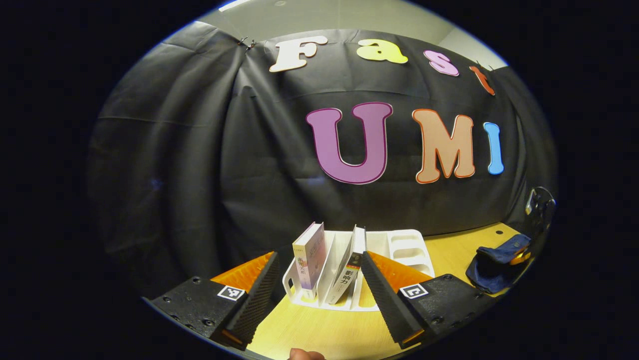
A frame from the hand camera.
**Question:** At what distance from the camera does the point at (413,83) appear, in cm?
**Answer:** 41.9 centimeters

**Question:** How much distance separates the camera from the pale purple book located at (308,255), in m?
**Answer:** 0.323 meters

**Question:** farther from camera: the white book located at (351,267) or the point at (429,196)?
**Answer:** the point at (429,196)

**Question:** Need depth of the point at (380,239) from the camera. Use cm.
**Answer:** 46.2 centimeters

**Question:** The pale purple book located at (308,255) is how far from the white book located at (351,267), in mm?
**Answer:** 103 millimeters

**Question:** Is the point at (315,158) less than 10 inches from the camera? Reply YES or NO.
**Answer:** NO

